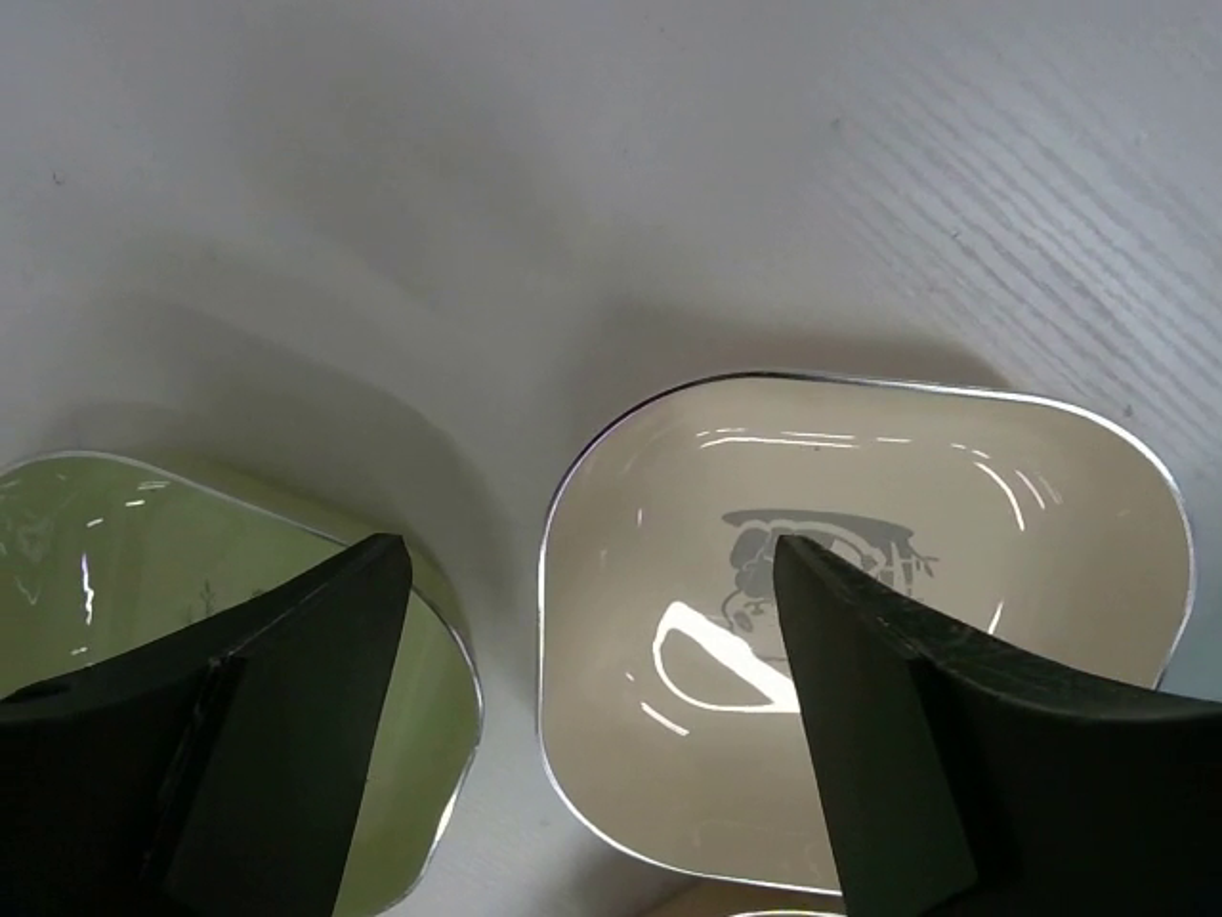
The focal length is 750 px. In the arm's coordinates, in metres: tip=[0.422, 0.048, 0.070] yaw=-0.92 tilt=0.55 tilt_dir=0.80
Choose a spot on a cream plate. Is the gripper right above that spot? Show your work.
Cream plate: at (1012, 511)
Spot straight below the gripper: (612, 463)
Error right in the image ~ 0.104 m
Error up in the image ~ -0.010 m
Image right, in the arm's axes = (cos(yaw), sin(yaw)) = (cos(-0.92), sin(-0.92)) = (0.606, -0.796)
Image up, in the arm's axes = (-sin(yaw), cos(yaw)) = (0.796, 0.606)
Move = error right * image right + error up * image up = 0.104 * (0.606, -0.796) + (-0.010) * (0.796, 0.606) = (0.055, -0.089) m
Goal = tip + move = (0.422, 0.048) + (0.055, -0.089) = (0.477, -0.041) m
Distance to move = sqrt(0.055**2 + (-0.089)**2) = 0.105 m
Lined up (within 0.02 m)? 0.105 >= 0.02, so no
